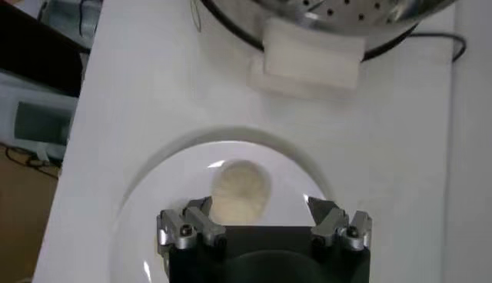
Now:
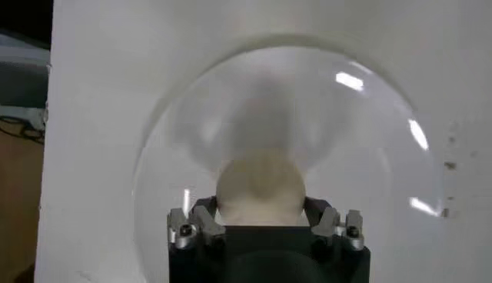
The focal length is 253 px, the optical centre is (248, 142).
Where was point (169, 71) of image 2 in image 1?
[153, 146]
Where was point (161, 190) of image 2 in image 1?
[134, 233]
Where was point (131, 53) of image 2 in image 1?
[128, 132]
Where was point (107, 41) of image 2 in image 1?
[112, 123]
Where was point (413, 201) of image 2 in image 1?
hidden
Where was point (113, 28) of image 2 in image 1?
[118, 114]
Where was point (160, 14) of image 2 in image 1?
[151, 107]
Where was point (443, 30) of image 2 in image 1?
[354, 130]
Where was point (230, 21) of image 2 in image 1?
[200, 115]
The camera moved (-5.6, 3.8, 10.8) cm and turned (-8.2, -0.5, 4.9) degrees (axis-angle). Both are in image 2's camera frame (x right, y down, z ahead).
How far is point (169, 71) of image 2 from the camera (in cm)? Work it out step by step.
Same point in image 1: (153, 146)
Lens distortion: small
Corrected for the turn = (153, 146) rotated by (8.2, 0.5, -4.9) degrees = (154, 118)
Parallax in y = 118 − 71 = 47 px
Pixels from centre = 118 − 142 = -24 px
Depth = (focal length × move down − pixels from centre × move ahead) ÷ parallax = (253 × 3.8 − (-24) × 10.8) ÷ 47 = (961.4 − (-259.2)) ÷ 47 = 1220.6 ÷ 47 = 26.0 cm
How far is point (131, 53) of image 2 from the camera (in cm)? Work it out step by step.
Same point in image 1: (128, 132)
Lens distortion: small
Corrected for the turn = (128, 132) rotated by (8.2, 0.5, -4.9) degrees = (127, 106)
Parallax in y = 106 − 53 = 53 px
Pixels from centre = 106 − 142 = -36 px
Depth = (focal length × move down − pixels from centre × move ahead) ÷ parallax = (253 × 3.8 − (-36) × 10.8) ÷ 53 = (961.4 − (-388.8)) ÷ 53 = 1350.2 ÷ 53 = 25.5 cm
